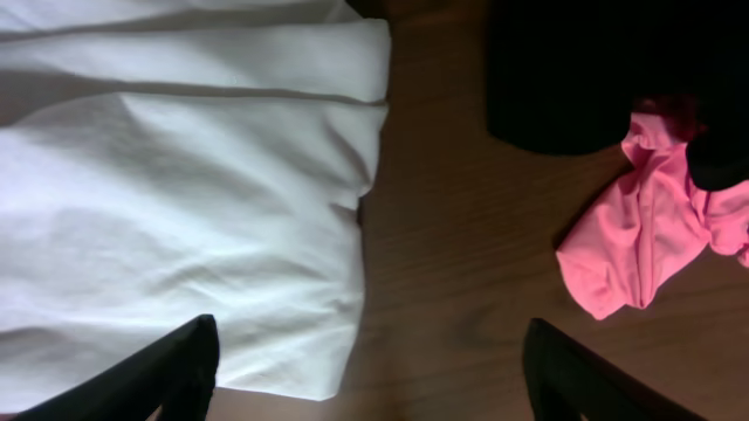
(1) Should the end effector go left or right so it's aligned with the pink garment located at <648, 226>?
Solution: Right.
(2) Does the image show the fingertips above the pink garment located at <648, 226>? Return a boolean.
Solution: False.
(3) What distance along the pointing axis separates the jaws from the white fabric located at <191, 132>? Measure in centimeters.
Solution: 10.7 centimeters.
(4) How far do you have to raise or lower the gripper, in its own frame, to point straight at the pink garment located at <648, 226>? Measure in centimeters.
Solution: Down: 3.6 centimeters.
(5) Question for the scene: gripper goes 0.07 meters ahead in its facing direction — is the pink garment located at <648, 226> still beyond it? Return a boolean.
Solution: True
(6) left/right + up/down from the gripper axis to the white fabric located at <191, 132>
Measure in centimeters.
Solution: Left: 8.6 centimeters, up: 2.9 centimeters.
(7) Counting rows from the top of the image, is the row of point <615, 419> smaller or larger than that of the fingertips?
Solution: Larger.
